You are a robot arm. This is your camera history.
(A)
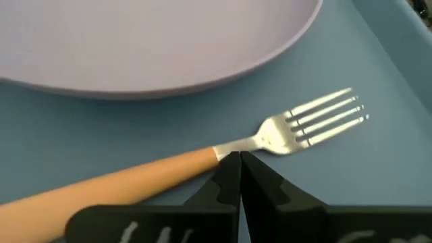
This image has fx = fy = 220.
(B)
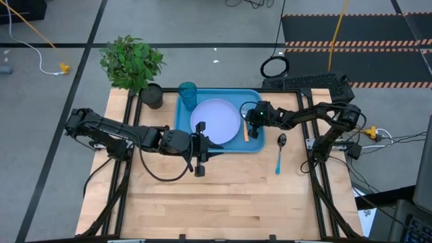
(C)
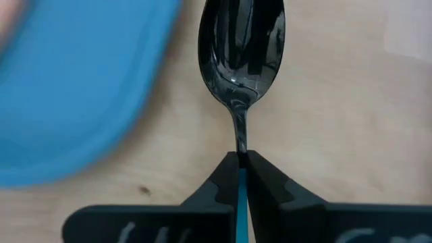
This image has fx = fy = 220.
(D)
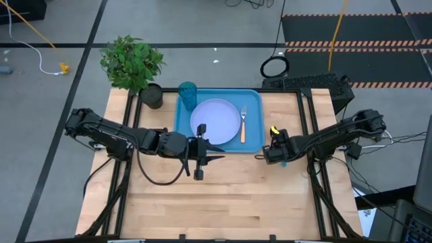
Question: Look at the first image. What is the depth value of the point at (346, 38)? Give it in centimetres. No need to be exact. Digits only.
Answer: 18

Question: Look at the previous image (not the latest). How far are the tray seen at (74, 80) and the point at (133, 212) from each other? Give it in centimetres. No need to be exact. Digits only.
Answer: 12

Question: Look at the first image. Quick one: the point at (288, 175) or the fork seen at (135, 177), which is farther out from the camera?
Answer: point at (288, 175)

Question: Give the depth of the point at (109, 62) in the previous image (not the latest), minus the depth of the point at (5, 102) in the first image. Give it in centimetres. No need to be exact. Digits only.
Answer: 3

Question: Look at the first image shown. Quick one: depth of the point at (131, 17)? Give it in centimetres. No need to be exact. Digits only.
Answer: 13

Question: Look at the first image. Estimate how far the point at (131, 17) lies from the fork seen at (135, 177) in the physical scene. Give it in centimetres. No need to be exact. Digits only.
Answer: 10

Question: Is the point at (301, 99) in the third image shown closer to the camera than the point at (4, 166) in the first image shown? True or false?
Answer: false

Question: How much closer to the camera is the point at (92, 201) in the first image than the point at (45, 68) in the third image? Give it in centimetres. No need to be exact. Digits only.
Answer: 5

